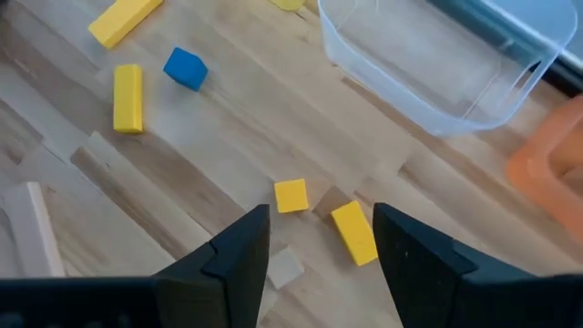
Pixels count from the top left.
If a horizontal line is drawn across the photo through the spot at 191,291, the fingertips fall above it.
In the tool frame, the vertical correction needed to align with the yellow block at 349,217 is 9.9 cm down.
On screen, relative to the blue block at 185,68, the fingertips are lower.
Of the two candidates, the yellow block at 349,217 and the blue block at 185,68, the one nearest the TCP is the yellow block.
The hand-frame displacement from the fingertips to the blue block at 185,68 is 13.1 cm left, 4.1 cm up and 23.5 cm forward.
